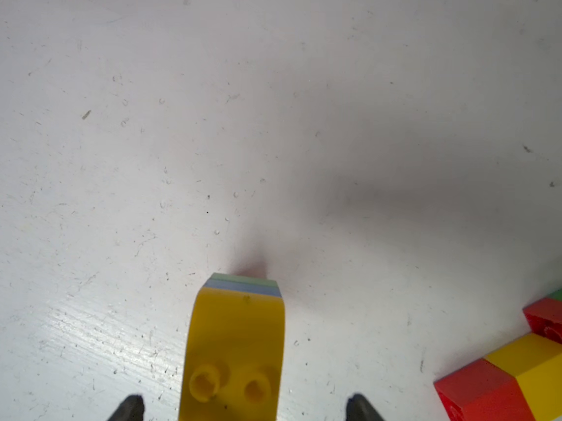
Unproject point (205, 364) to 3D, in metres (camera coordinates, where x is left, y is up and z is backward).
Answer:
(0.024, -0.046, -0.101)

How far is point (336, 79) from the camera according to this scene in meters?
0.25

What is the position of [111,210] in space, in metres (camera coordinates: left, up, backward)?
(0.125, 0.000, -0.230)

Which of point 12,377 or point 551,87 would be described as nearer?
point 12,377

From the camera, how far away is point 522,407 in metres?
0.22

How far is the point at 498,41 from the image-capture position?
10.26 inches

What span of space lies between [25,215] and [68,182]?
0.129ft

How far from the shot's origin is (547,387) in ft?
0.72

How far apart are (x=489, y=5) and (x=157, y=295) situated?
309 millimetres

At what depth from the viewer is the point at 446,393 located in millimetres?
232

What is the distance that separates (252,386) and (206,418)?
1.7 cm

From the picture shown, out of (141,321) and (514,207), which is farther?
(514,207)

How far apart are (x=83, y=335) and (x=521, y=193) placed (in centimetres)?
33.1

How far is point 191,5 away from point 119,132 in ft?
0.33

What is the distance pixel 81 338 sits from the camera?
22.5 cm

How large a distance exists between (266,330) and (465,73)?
9.36 inches

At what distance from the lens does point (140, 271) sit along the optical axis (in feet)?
0.76

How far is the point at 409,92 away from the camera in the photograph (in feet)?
0.83

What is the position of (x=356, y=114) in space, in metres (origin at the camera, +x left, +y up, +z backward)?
(-0.053, 0.064, -0.249)

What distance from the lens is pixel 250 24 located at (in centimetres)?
24.5

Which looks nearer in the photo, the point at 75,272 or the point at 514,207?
the point at 75,272
